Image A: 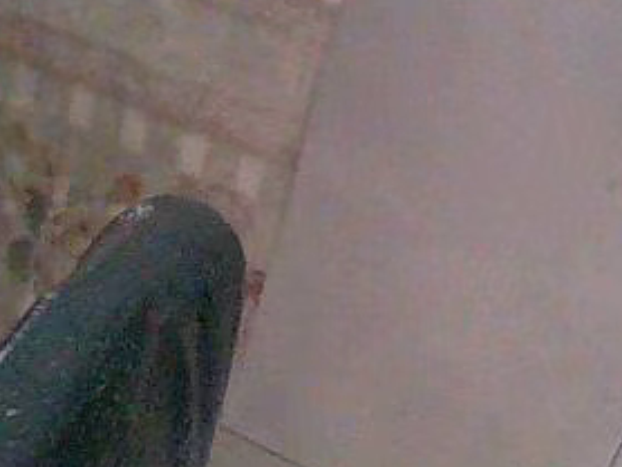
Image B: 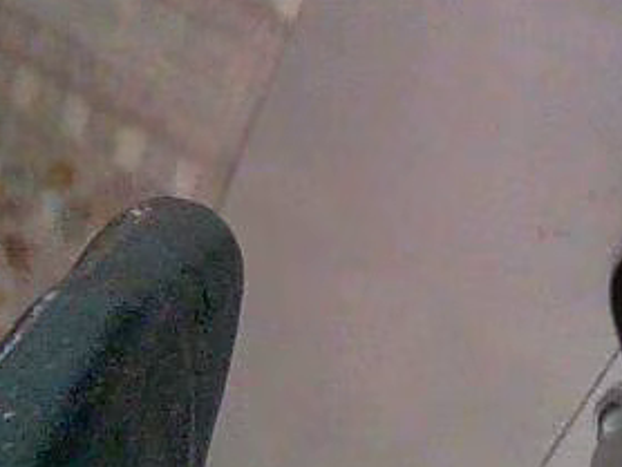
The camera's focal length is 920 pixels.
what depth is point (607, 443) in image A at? Around 65.6 centimeters
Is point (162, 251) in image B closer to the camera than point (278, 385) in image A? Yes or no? Yes
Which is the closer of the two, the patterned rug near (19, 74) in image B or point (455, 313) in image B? Point (455, 313) in image B
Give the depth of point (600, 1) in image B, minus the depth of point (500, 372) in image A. -9.3 centimeters
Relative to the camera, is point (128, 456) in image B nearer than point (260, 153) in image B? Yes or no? Yes
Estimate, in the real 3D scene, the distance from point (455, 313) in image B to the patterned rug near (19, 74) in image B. Around 39.3 centimeters
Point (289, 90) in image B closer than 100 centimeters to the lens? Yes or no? Yes
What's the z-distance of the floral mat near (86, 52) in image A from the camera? Around 74.9 centimeters
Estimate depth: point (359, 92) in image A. Around 67.1 centimeters
